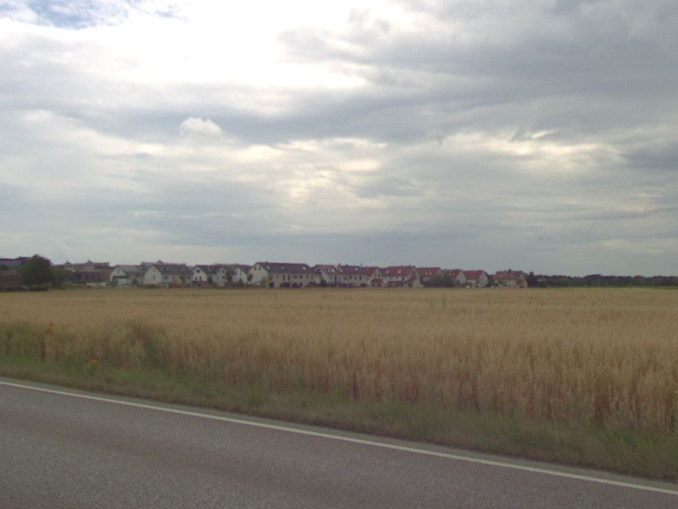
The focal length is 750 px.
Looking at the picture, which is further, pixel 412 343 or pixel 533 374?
pixel 412 343

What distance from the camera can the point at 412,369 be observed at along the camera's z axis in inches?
382

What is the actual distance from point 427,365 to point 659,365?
275 cm

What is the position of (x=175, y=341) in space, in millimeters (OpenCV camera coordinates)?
(-2848, 1456, 13053)

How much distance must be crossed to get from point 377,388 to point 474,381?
1241 mm

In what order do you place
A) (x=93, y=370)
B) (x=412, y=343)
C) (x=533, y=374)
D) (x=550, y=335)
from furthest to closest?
(x=93, y=370) → (x=550, y=335) → (x=412, y=343) → (x=533, y=374)

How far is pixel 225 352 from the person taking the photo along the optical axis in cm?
1179

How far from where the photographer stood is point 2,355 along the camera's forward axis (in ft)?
49.9

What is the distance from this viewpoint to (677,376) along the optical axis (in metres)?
8.18

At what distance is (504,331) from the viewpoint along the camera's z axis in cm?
1205

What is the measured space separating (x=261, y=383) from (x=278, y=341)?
93 cm

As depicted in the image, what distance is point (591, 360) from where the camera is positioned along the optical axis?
28.9 feet

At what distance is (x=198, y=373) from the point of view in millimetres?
11493

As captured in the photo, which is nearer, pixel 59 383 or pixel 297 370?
pixel 297 370

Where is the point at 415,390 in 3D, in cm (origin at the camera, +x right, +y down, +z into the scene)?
(98, 168, 960)

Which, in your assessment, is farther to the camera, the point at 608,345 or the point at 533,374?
the point at 608,345

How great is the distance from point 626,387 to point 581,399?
503 mm

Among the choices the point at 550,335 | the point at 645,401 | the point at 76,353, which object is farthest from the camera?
the point at 76,353

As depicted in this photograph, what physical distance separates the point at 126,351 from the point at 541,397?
23.9 feet

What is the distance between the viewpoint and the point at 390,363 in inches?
390

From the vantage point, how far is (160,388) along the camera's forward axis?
36.2 ft

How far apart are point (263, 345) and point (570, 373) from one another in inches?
182

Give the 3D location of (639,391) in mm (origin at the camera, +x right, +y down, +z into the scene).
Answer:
(3118, 1373, 7818)
